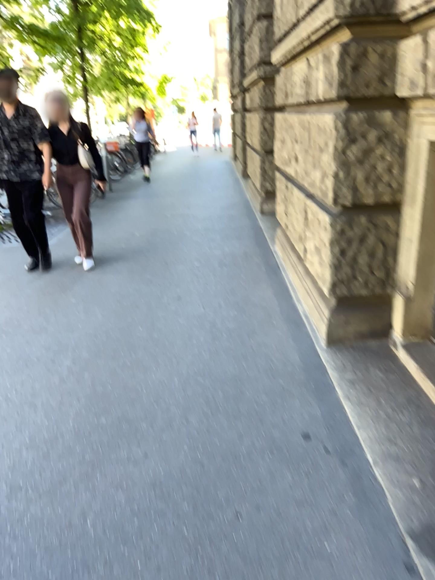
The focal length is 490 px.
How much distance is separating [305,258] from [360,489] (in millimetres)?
1807

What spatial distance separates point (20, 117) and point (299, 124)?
260 centimetres

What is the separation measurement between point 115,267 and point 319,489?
3276 millimetres

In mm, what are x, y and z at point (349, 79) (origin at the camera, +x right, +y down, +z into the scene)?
(620, -993, 2314)

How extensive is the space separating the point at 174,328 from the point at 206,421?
1101mm

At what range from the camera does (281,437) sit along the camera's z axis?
2.06m

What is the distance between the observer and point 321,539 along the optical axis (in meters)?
1.56

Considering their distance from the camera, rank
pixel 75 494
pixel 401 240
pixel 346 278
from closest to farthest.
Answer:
1. pixel 75 494
2. pixel 401 240
3. pixel 346 278

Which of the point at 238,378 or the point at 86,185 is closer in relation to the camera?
the point at 238,378

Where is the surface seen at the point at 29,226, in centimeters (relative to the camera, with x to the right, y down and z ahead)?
(-175, -57, 451)

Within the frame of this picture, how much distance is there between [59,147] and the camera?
178 inches

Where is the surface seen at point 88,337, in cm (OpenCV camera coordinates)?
(-85, 32, 317)

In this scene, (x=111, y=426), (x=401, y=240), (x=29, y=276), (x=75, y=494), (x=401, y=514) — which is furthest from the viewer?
(x=29, y=276)

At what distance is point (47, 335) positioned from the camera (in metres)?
3.25

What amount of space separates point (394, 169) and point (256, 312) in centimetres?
137

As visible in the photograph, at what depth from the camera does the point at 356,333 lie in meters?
2.75

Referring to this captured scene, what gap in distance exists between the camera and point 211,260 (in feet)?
15.2

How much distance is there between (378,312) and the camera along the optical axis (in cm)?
276

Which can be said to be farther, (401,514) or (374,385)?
(374,385)

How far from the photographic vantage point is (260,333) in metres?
3.07

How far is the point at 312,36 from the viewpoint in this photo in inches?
103

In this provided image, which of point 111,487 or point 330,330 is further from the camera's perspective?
point 330,330

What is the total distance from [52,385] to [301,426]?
1.34 m
